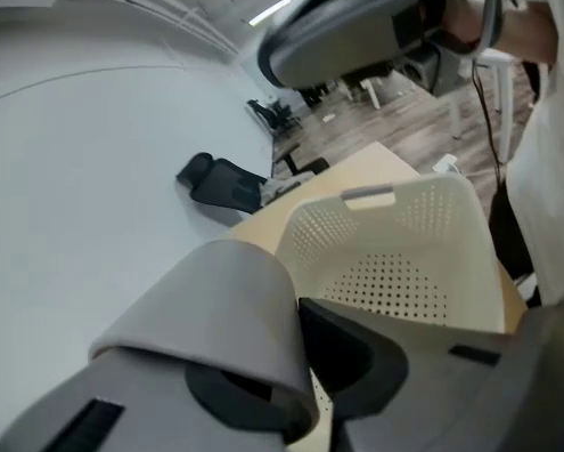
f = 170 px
<question>quick q: the point at x=253, y=192 under 2 m from the cam? Reply YES or NO.</question>
<answer>YES.</answer>
<question>Determine whether the point at x=132, y=233 is positioned farther from the camera than the point at x=218, y=69. Reply YES or NO.</question>
<answer>NO.</answer>
<question>the depth at the point at x=223, y=217? I need it in m. Roughly is fine. Answer in a sentence.</question>
<answer>It's roughly 1.29 m from the lens.</answer>
<question>Check whether the distance from the camera to the point at x=165, y=154 exceeds 2 m. Reply YES or NO.</question>
<answer>NO.</answer>
<question>What's the camera depth reading for the point at x=146, y=89? I need it in m. Roughly is fine. Tell me briefly.</question>
<answer>1.00 m from the camera.</answer>
<question>the depth at the point at x=218, y=234? I need it in m. Roughly is fine. Tell me briefly.</question>
<answer>Looks like 1.16 m.</answer>
